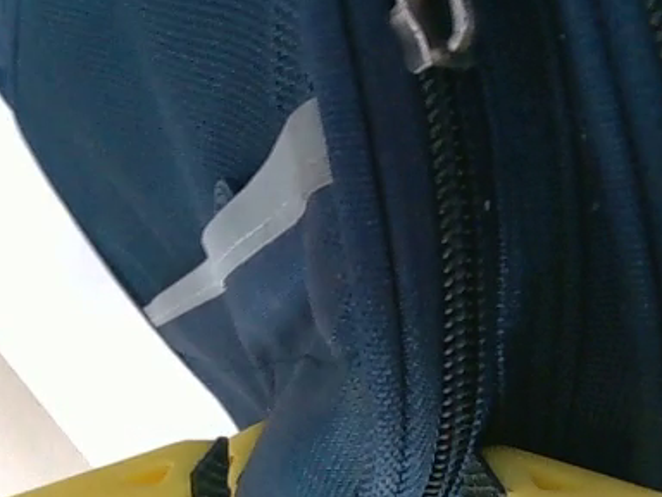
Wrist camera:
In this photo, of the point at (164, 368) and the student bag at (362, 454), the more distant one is the point at (164, 368).
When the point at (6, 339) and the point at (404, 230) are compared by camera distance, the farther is the point at (6, 339).
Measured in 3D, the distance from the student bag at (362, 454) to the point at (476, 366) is 2.1 centimetres.
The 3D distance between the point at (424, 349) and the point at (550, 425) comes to 2.5 centimetres.
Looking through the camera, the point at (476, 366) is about 7.9 centimetres away.
